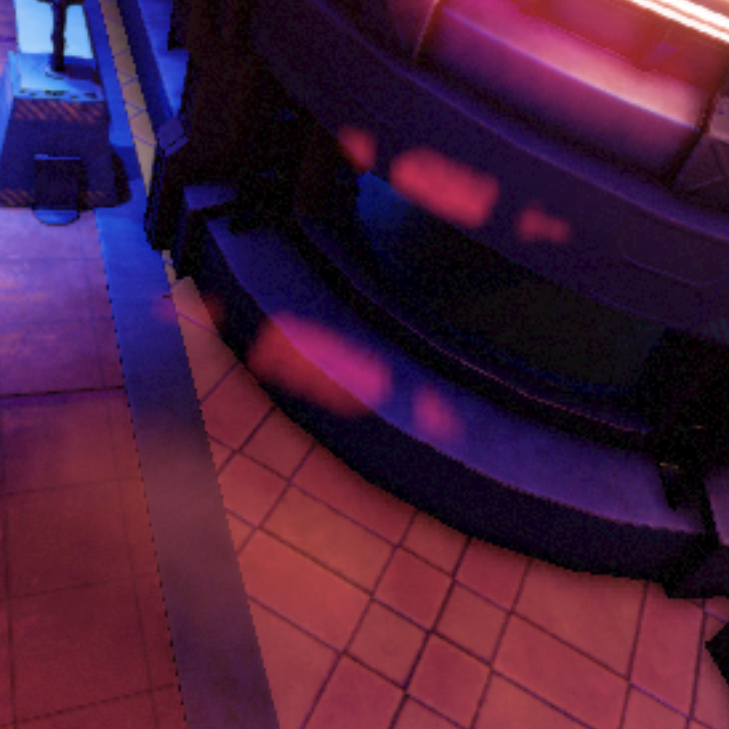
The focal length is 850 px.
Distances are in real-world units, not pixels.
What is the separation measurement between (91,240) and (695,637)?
5697mm

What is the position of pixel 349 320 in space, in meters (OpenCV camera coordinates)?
(-0.10, -0.36, 6.38)

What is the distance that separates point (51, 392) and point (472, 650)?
339cm

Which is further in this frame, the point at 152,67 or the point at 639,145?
the point at 152,67

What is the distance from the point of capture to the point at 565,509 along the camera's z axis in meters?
5.96

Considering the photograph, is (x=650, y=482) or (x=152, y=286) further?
(x=152, y=286)

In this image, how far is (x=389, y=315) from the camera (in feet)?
20.4

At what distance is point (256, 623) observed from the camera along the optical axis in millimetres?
5505

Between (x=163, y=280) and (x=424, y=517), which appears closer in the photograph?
(x=424, y=517)

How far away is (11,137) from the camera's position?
22.7 feet

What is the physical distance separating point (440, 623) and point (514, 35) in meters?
3.76

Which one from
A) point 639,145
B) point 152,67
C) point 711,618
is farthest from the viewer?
point 152,67

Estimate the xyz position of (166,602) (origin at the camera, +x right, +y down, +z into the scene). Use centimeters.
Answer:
(-119, 140, 542)

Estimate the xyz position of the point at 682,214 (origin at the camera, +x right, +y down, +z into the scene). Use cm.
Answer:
(166, -80, 432)

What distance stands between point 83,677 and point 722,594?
14.9 ft

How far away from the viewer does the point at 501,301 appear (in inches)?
231

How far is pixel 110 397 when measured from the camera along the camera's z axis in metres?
6.31

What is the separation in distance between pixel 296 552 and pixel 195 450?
102 cm

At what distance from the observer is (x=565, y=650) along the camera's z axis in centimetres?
597

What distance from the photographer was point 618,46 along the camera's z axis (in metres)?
4.28

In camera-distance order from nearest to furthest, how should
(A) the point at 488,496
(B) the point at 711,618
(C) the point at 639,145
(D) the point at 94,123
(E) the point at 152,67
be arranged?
(C) the point at 639,145, (A) the point at 488,496, (B) the point at 711,618, (D) the point at 94,123, (E) the point at 152,67

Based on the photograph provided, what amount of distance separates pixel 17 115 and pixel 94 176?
0.83m

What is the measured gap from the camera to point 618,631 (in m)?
6.18
